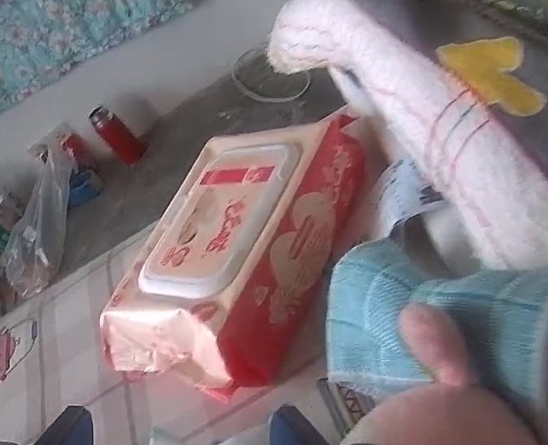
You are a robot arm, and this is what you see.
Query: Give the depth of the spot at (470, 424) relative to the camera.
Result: Depth: 17.1 cm.
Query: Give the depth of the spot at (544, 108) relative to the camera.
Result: Depth: 24.5 cm.
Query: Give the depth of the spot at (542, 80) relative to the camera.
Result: Depth: 25.5 cm.
